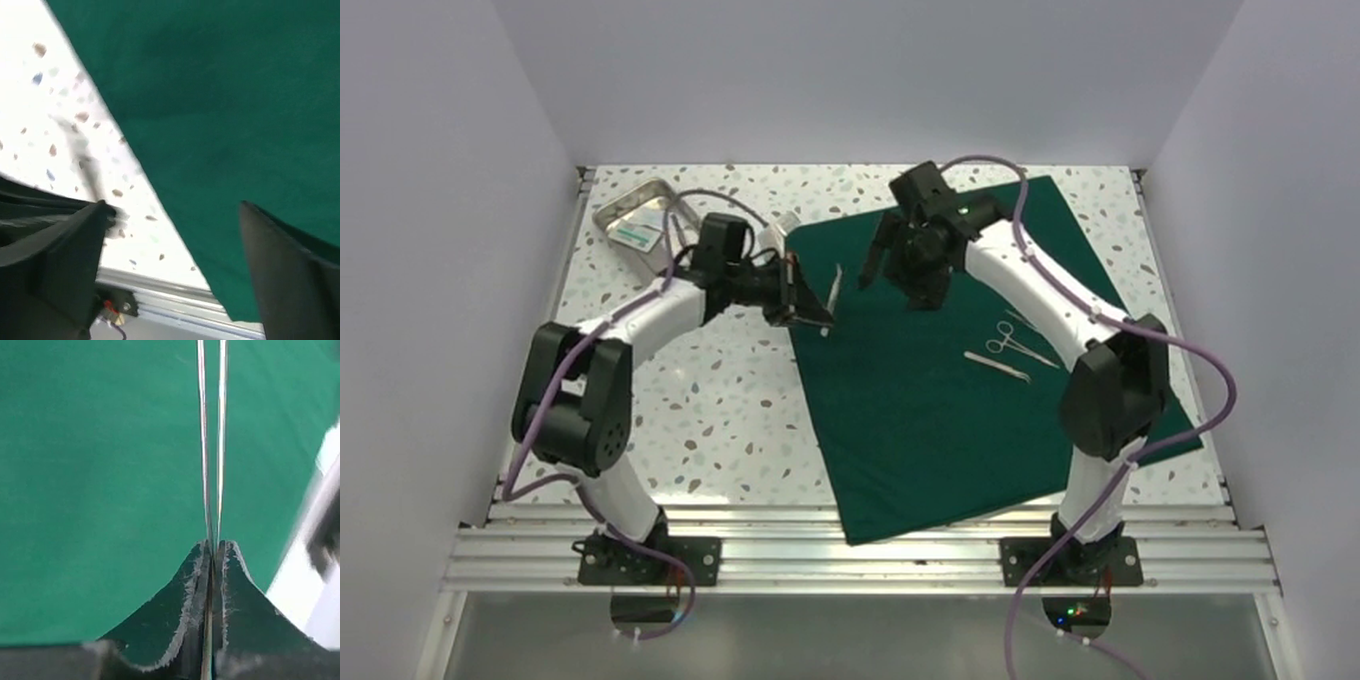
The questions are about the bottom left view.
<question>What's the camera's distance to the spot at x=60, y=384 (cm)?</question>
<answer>~24.5 centimetres</answer>
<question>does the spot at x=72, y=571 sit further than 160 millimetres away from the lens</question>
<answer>yes</answer>
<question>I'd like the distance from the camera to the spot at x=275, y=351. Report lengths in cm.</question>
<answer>~39.8 centimetres</answer>
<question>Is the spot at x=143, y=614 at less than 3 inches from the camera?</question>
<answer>no</answer>
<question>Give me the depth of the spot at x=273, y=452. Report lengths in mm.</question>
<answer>~424 millimetres</answer>
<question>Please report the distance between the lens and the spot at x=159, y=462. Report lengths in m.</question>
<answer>~0.310 metres</answer>
